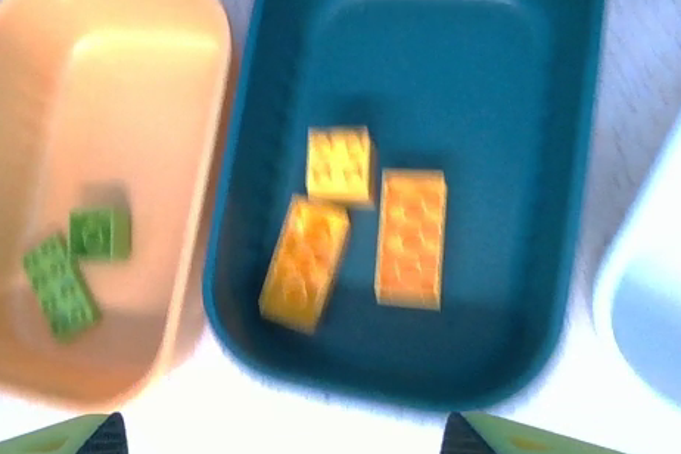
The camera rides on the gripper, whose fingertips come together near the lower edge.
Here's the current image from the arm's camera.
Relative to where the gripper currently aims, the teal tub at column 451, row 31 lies 9.7 cm right and 2.8 cm up.
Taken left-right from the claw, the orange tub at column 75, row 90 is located 13.9 cm left.
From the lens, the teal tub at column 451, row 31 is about 32.8 cm away.
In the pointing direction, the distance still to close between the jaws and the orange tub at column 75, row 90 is 32.4 cm.
